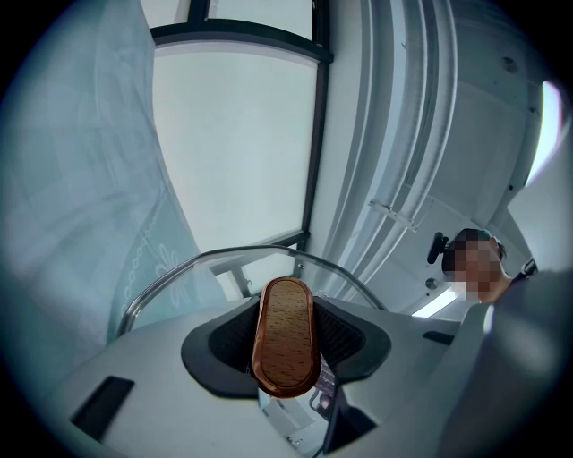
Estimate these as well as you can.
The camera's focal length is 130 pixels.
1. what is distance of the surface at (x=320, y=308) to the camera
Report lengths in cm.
It's 8.5 cm away.
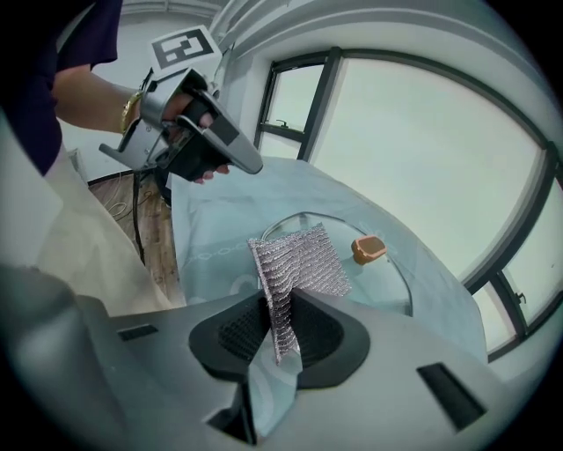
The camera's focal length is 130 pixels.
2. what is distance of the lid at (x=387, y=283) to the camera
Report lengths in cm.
It's 20.6 cm away.
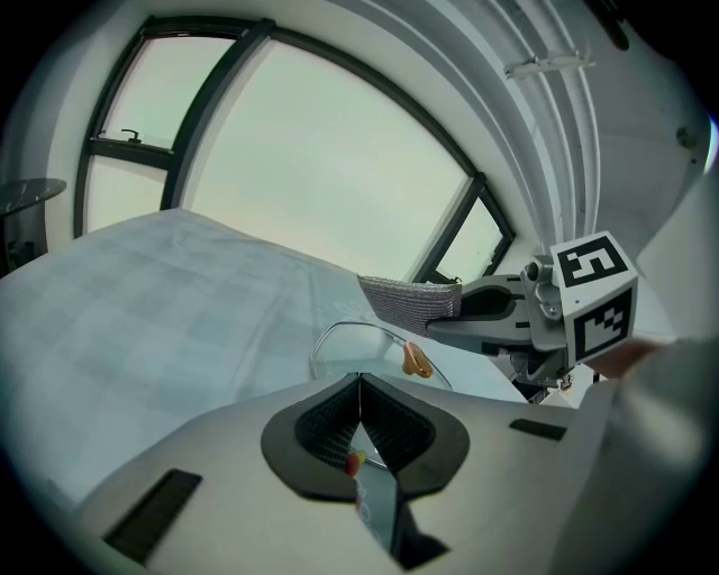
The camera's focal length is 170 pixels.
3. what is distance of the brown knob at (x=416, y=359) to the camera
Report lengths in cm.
It's 24.4 cm away.
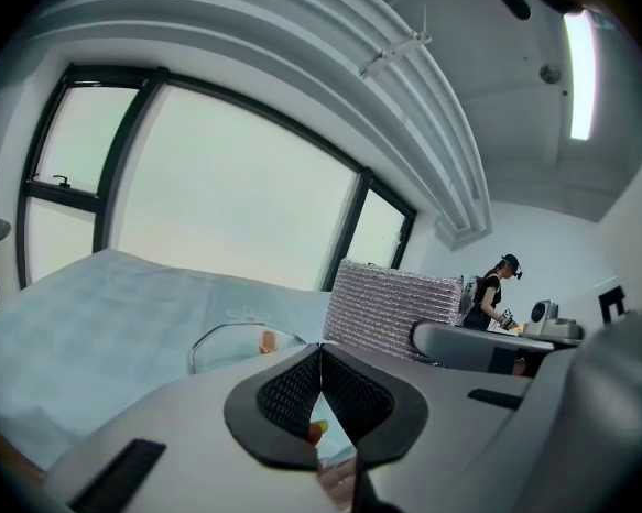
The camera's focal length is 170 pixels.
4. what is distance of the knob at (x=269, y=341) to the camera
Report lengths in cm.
It's 31.2 cm away.
